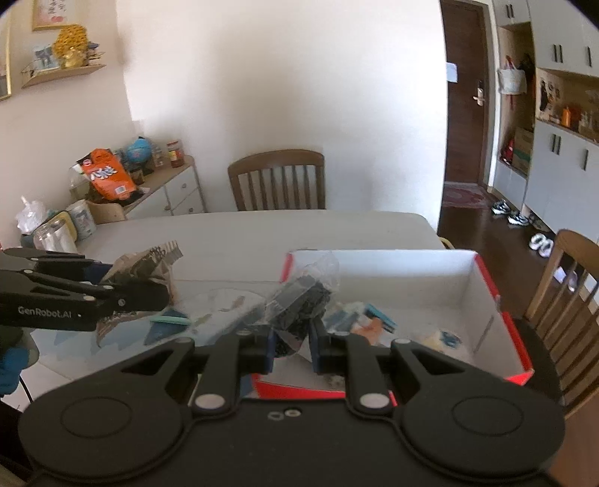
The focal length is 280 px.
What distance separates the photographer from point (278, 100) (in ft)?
3.779

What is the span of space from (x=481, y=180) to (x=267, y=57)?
272.7 centimetres

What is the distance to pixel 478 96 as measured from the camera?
208.0 cm

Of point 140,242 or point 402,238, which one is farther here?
point 140,242

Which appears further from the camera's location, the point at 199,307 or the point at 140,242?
the point at 140,242

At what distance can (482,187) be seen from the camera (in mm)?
2563

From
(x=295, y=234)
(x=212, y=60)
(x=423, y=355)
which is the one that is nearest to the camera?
(x=423, y=355)

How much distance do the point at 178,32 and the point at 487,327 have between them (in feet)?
5.266

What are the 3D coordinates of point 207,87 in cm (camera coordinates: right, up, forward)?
(-41.3, 81.7, 114.1)

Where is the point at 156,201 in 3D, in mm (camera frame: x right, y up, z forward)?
(-583, 230, 1083)

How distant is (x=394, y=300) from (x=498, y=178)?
113.95 inches

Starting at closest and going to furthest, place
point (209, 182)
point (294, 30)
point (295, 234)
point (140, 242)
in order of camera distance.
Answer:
point (295, 234)
point (140, 242)
point (294, 30)
point (209, 182)

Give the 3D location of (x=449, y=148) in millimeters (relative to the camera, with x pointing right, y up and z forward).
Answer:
(1678, 1149, 2496)

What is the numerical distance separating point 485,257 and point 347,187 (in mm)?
1193

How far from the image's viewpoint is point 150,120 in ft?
4.147

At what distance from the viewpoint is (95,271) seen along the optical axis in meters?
0.194

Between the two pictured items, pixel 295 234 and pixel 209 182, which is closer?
pixel 295 234

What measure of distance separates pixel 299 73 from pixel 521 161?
2.187 metres

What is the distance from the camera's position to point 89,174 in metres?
0.822

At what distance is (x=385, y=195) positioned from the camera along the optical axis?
1.335 meters

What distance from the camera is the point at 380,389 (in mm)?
61

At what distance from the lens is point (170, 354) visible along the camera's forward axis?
80 millimetres

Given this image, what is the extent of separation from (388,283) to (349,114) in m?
1.017
